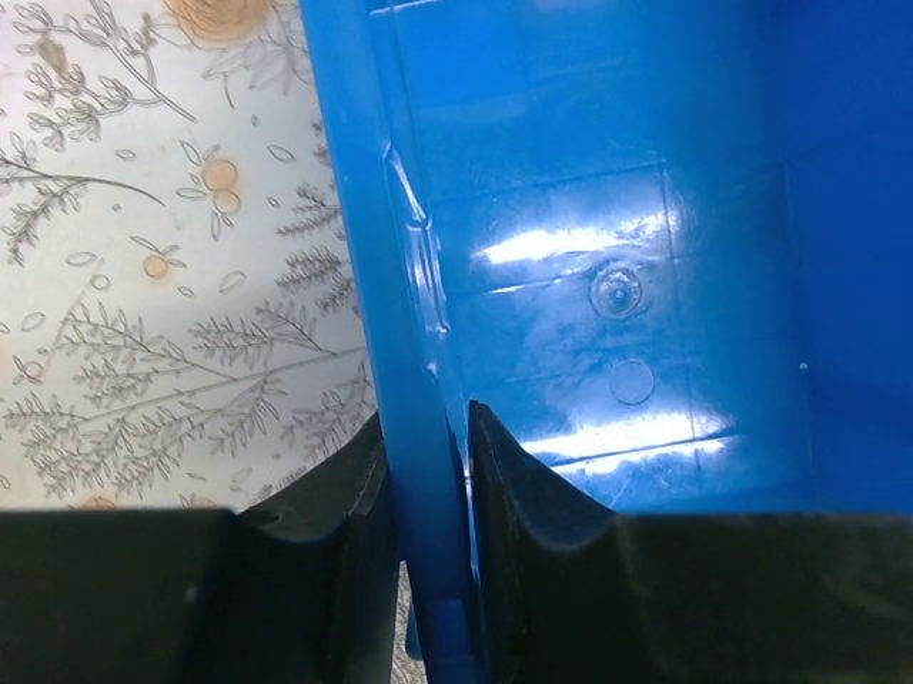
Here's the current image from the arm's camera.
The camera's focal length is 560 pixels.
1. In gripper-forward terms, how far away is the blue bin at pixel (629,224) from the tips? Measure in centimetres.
8.4
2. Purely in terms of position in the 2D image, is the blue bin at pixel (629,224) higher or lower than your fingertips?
higher
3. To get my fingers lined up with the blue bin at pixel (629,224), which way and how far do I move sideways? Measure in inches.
right: 2.7
